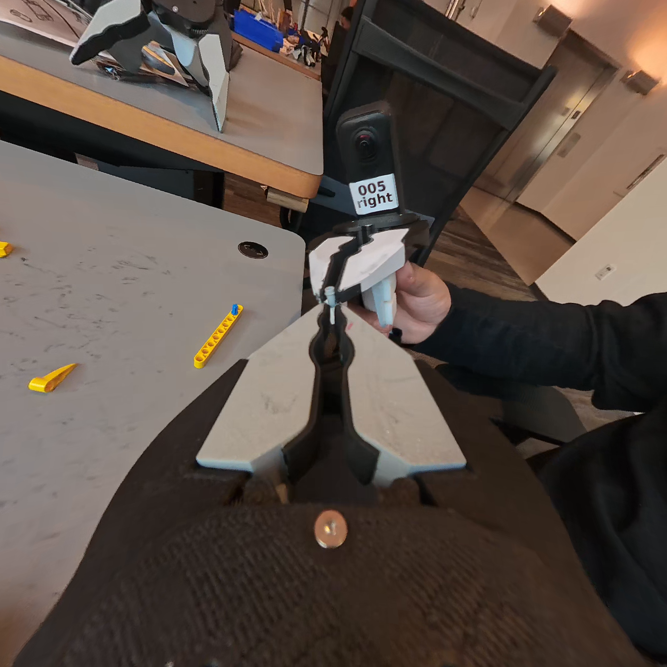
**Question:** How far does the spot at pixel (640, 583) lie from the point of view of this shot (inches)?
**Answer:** 6.3 inches.

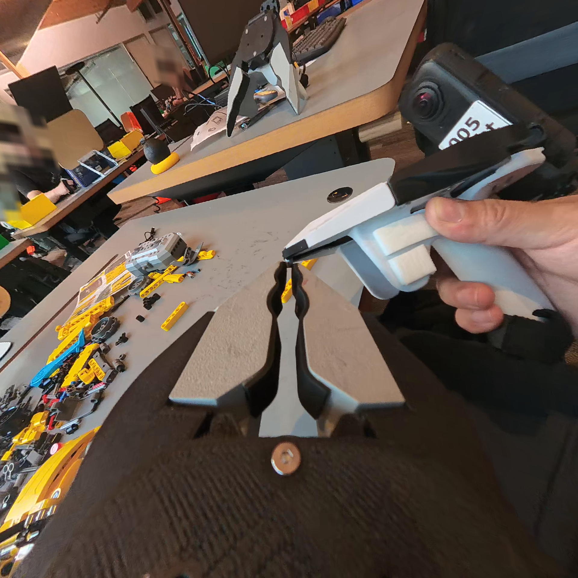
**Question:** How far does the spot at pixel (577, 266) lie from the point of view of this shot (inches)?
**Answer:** 4.5 inches.

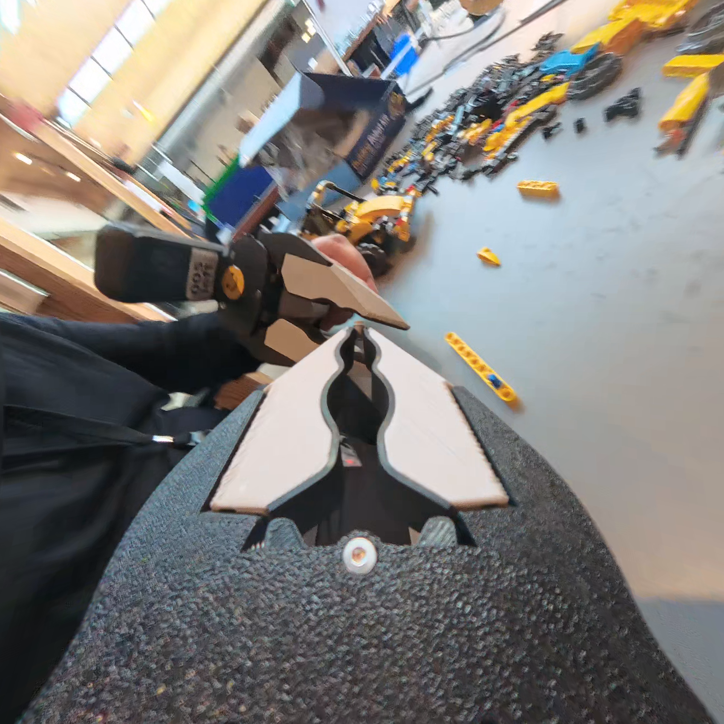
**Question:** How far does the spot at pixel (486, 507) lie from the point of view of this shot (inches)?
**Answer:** 2.5 inches.

